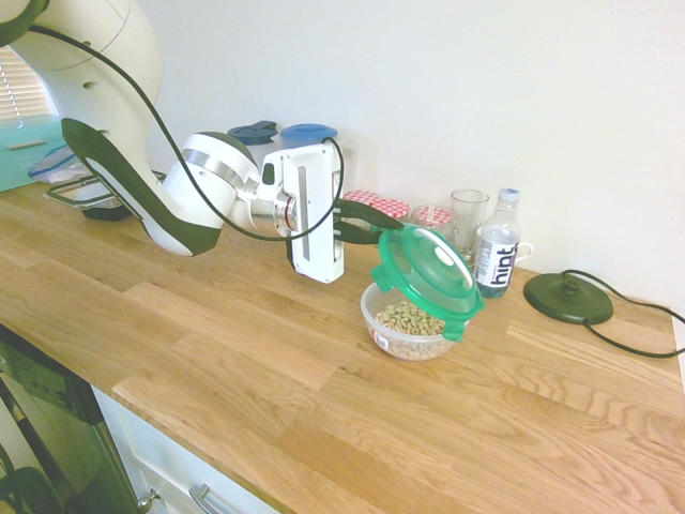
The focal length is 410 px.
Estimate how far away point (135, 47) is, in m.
0.361
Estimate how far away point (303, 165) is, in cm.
56.0
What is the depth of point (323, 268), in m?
0.609
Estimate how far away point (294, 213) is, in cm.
59.7
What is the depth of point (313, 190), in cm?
56.7
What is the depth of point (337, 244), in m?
0.617
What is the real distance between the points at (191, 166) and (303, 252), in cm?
19.6
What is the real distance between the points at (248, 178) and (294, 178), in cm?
7.9
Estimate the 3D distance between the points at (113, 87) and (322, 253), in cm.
32.5
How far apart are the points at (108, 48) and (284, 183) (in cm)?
27.0
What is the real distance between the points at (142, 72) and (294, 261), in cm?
33.2
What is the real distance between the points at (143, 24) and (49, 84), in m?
0.097
